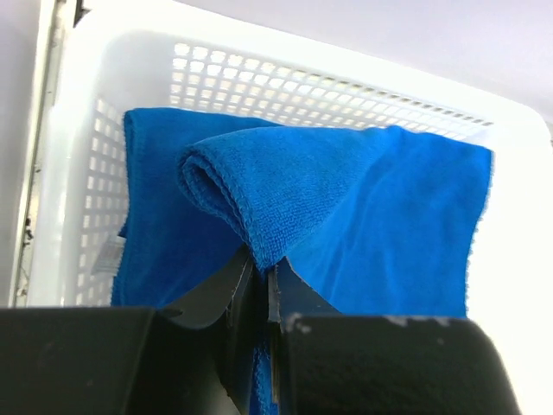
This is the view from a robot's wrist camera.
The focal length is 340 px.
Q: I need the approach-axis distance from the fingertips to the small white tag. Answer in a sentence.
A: Along where the gripper points, the separation between its tips and the small white tag is 25 millimeters.
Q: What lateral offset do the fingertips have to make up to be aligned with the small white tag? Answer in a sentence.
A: I need to move sideways to line up with the small white tag, and the move is 97 millimeters left.
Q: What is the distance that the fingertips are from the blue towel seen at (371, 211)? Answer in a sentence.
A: The blue towel seen at (371, 211) is located 152 millimeters from the end effector's fingertips.
